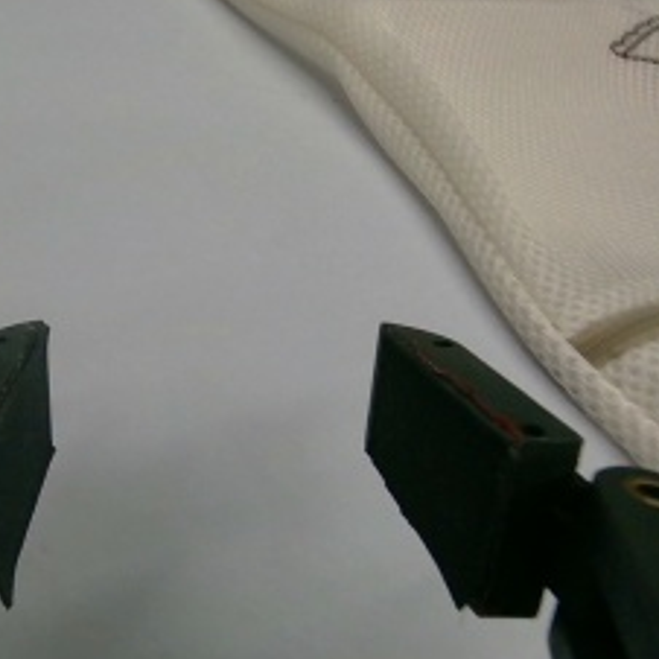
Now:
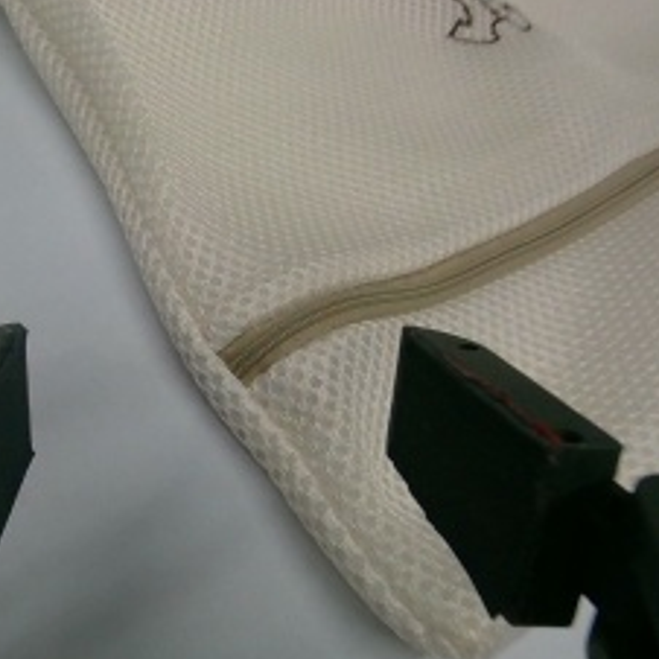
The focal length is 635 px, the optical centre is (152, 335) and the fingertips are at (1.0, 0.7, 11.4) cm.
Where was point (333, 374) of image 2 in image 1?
out of view
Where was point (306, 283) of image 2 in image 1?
[639, 294]
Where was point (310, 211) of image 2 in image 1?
[624, 243]
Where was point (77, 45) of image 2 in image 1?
[408, 100]
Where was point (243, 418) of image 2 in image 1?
[599, 393]
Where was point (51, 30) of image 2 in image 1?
[381, 87]
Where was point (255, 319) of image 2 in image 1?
[602, 316]
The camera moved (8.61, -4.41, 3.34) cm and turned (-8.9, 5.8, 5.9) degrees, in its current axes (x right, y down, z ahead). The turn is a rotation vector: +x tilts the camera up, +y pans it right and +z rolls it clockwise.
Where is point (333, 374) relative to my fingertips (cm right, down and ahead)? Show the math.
In image 1: out of view, so can't triangulate
Depth ≈ 15.5 cm
Right of the camera = (x - centre x) * depth / focal length = (333 - 152) * 15.5 / 635 = 4.4 cm
Down from the camera = (y - centre y) * depth / focal length = (374 - 335) * 15.5 / 635 = 1.0 cm
From the fingertips = (right, down, depth) - fingertips = (4.4, 1.0, 15.5) - (1.0, 0.7, 11.4) = (3.4, 0.3, 4.1) cm
Would the fingertips close on that exact spot? no
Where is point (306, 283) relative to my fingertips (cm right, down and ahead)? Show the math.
In image 1: (639, 294)
Lens distortion: small
Corrected for the turn = (639, 294) rotated by (8.9, -5.8, -5.9) degrees = (544, 154)
Shift in x = 544 - 306 = 238 px
Pixels from centre = 544 - 152 = 392 px
Depth = (focal length * move right - pixels from centre * move ahead) / shift = (635 * 8.61 - 392 * 3.34) / 238 = (5467.35 - 1309.28) / 238 = 4158.07 / 238 = 17.5 cm
Right of the camera = (x - centre x) * depth / focal length = (306 - 152) * 17.5 / 635 = 4.2 cm
Down from the camera = (y - centre y) * depth / focal length = (283 - 335) * 17.5 / 635 = -1.4 cm
From the fingertips = (right, down, depth) - fingertips = (4.2, -1.4, 17.5) - (1.0, 0.7, 11.4) = (3.2, -2.1, 6.1) cm
Would the fingertips close on that exact spot? no
